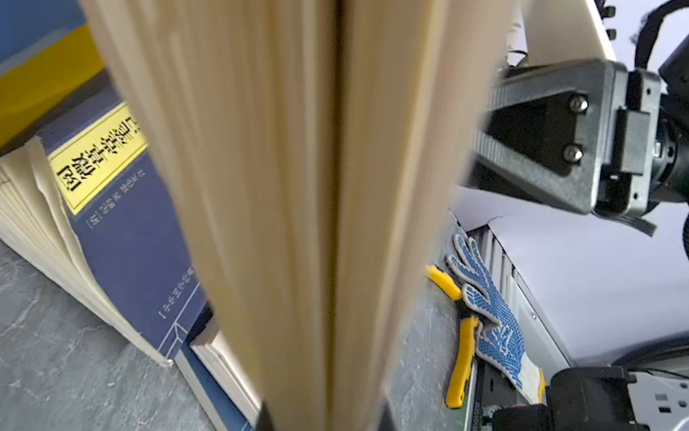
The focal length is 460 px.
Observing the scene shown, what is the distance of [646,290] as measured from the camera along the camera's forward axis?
0.74m

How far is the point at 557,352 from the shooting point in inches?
31.33

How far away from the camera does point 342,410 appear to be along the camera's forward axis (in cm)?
7.0

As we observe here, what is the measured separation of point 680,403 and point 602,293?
35.6cm

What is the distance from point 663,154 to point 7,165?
0.34 metres

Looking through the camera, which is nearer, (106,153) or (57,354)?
(57,354)

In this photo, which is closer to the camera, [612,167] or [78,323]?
[612,167]

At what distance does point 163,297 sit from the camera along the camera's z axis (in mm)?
265

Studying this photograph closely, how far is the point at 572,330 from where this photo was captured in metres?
0.82

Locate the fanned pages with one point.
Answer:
[288,15]

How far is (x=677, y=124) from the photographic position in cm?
26.3

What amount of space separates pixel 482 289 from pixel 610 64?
1.453 ft

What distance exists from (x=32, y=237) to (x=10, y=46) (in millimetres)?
129

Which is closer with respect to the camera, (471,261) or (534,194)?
(534,194)

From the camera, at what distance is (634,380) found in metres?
0.46

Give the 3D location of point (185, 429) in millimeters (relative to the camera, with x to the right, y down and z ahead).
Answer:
(-93, 113, 283)

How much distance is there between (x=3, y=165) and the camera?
21.1 centimetres

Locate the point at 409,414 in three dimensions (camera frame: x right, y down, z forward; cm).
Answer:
(5.6, 16.1, 44.9)
